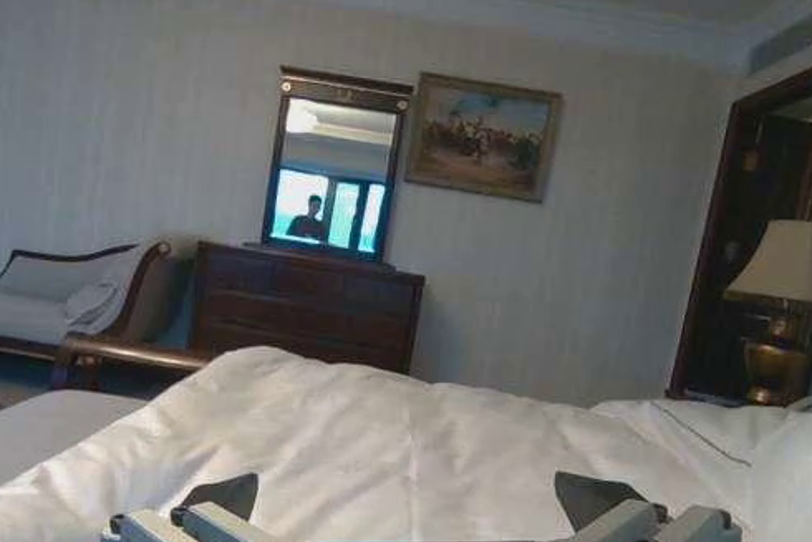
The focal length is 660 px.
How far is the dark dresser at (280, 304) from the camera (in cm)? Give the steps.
Physical span: about 114.1 cm
Endpoints: (194, 297), (417, 317)
Span in pixels = sqrt((417 - 194)^2 + (317 - 297)^2) = 224 px
Distance = focal length * physical span / span in pixels = 660 * 114.1 / 224 = 336.2 cm
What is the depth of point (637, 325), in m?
3.789
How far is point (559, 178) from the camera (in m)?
3.708
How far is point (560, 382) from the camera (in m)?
3.837
